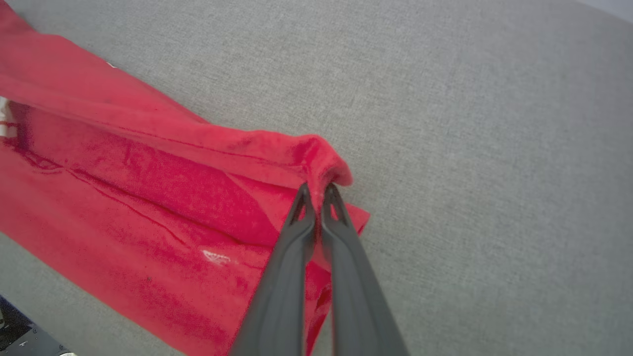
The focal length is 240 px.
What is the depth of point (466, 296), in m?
0.151
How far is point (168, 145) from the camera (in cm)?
17.9
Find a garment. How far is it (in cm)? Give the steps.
Location: (124, 197)
Opposite edges: (89, 293), (172, 100)
Apparent size = sqrt((172 - 89)^2 + (293 - 100)^2) = 210 px
Physical size: about 15.5 cm
Depth = focal length * physical size / apparent size = 240 * 15.5 / 210 = 17.7 cm
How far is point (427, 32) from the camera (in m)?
0.214
